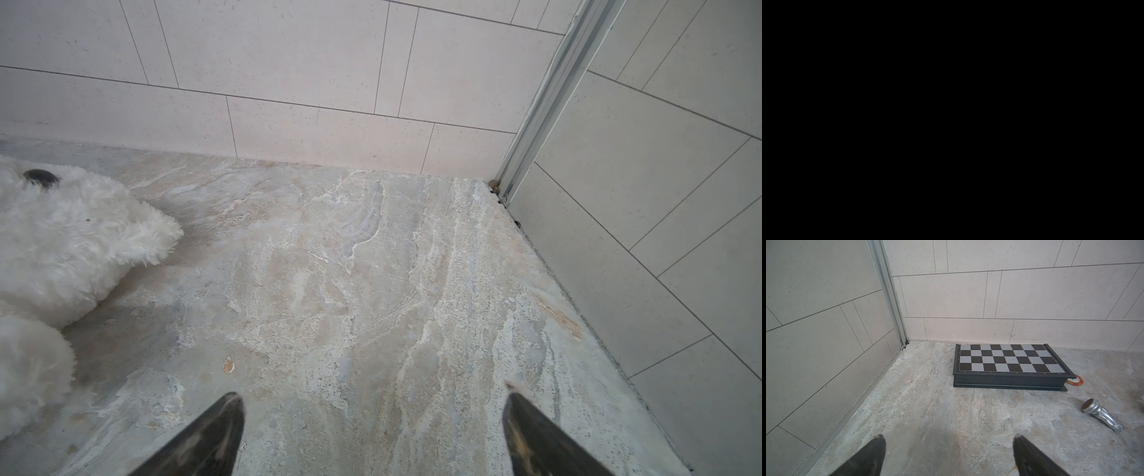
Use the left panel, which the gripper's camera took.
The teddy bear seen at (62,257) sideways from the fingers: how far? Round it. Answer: left by 0.20 meters
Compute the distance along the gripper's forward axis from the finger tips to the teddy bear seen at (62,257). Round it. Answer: approx. 0.10 meters
